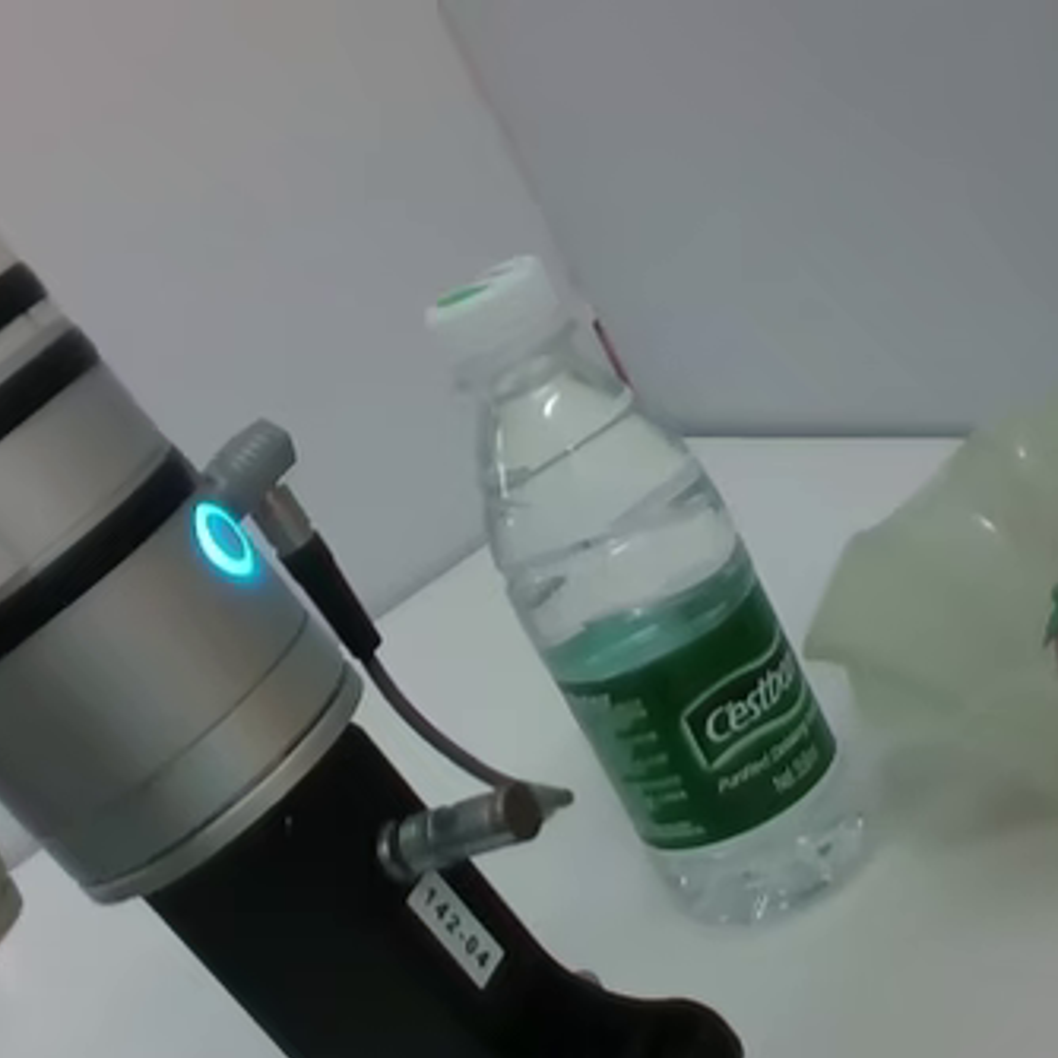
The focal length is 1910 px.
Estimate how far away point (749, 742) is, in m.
0.484
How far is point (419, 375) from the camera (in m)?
0.911
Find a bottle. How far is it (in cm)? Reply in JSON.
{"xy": [619, 552], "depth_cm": 46.8}
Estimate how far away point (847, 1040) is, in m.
0.450
